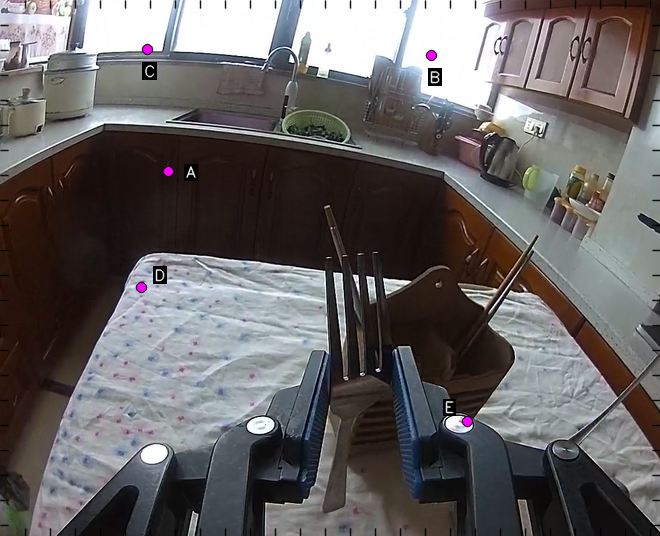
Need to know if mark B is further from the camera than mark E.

Yep.

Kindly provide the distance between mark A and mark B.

1.59 m.

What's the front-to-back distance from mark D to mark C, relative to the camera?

1.13 m.

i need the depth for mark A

1.29 m.

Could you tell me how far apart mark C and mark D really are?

1.91 m.

